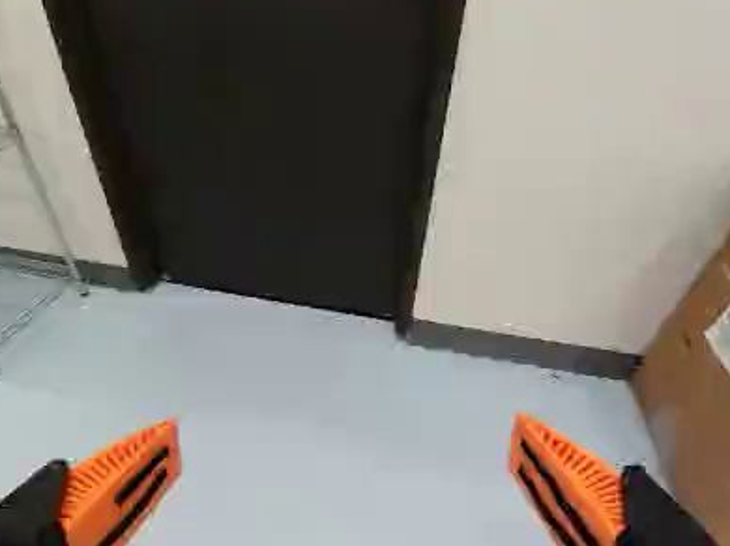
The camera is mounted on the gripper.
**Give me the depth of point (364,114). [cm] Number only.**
114.5

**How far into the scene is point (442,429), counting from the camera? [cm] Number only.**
111.9

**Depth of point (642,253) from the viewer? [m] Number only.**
1.154

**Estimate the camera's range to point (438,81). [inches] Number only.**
40.5

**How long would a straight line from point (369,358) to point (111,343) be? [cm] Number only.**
77.4

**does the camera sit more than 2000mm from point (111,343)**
No.

